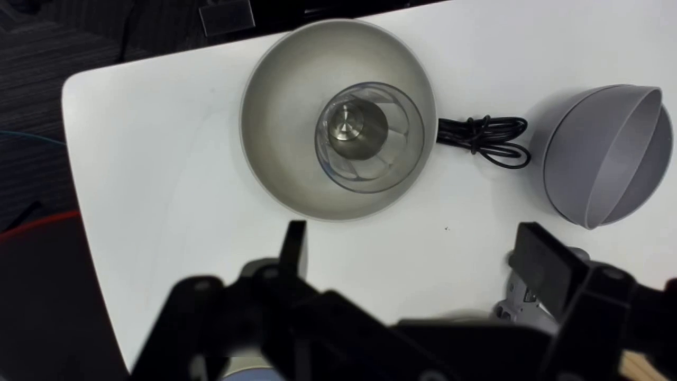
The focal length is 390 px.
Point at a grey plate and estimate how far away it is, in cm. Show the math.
Position in the image: (339, 53)
Edges: (240, 119), (437, 119)
Span in pixels = 437 - 240 = 197 px
True span ~ 22.1 cm
Distance from the camera = focal length * true span / span in pixels = 390 * 22.1 / 197 = 43.8 cm
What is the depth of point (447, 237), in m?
0.543
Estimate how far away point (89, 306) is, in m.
0.838
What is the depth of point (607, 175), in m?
0.520
